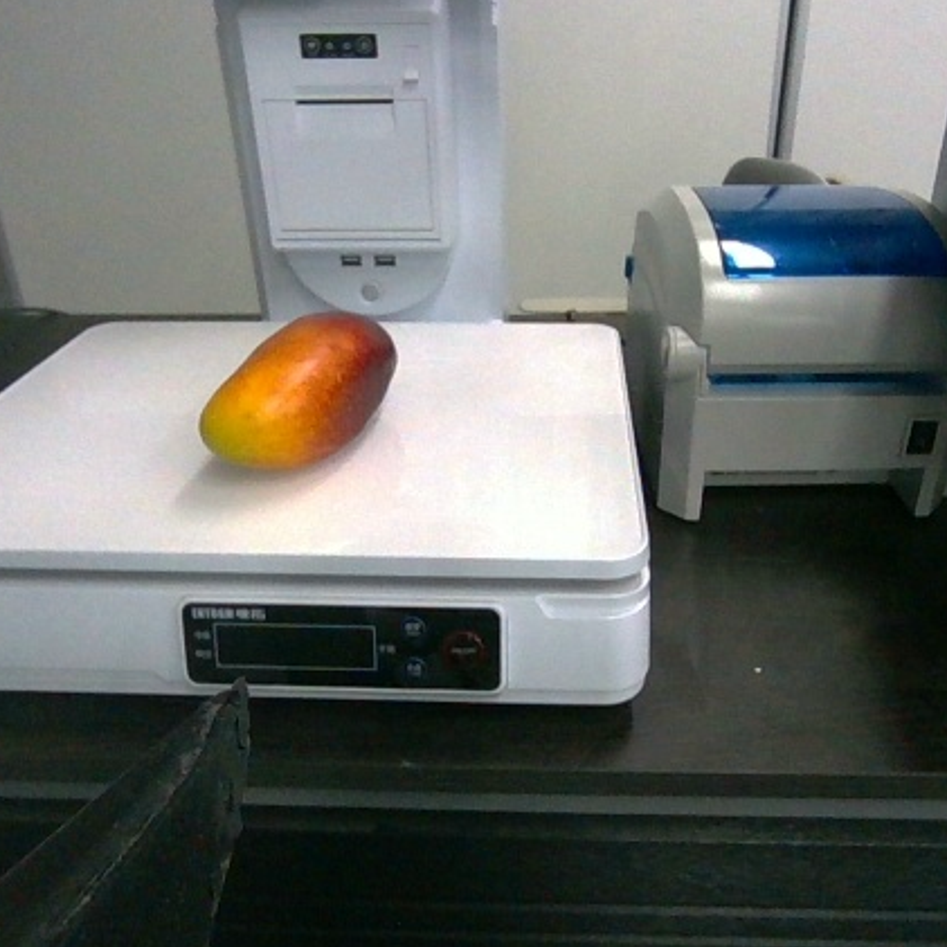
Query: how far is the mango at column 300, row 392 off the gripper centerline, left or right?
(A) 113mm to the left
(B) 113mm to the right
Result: A
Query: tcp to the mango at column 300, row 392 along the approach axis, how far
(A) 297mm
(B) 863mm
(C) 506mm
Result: A
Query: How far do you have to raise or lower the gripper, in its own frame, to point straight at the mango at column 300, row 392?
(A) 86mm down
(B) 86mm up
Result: A
